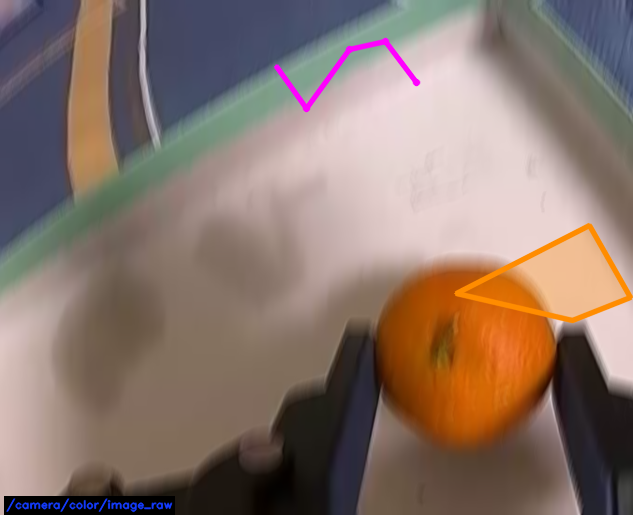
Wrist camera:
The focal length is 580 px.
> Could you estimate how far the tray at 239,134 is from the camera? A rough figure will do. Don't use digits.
one hundred eighty-three millimetres
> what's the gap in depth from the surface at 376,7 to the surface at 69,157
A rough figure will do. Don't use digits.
thirty-nine millimetres
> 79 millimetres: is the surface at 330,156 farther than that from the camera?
yep
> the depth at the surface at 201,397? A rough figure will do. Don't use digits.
one hundred seventy-six millimetres
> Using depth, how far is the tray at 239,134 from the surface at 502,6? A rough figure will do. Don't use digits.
ninety-three millimetres
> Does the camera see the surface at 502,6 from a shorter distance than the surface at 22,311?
yep
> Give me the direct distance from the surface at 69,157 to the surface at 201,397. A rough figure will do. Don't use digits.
one hundred twenty-eight millimetres
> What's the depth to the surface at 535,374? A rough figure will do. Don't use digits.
one hundred one millimetres
